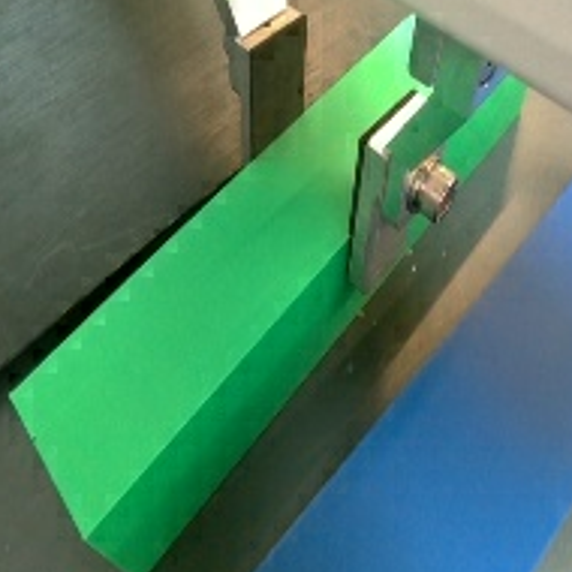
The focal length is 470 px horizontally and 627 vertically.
Q1. Depth reading at the surface at 146,459? Give it in mm. Answer in JSON.
A1. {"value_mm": 101}

Q2. Range to the surface at 293,377? Give it in mm. Answer in JSON.
A2. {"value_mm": 145}

Q3. Which is closest to the camera between the surface at 489,179 and the surface at 429,537? Answer in JSON.
A3. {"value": "surface at 429,537"}

Q4. Guess how far the surface at 386,401 is from the lens. Give it in mm. Answer in JSON.
A4. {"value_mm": 148}

Q5. Does the surface at 540,501 appear deeper in the image than the surface at 70,188? Answer in JSON.
A5. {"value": false}

Q6. Estimate, in the real 3D scene, the distance from the surface at 293,377 to the surface at 540,501. Give it in mm. Answer in JSON.
A6. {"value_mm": 71}

Q7. dist the surface at 70,188 to the surface at 146,459? Give it in mm. Answer in JSON.
A7. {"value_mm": 91}

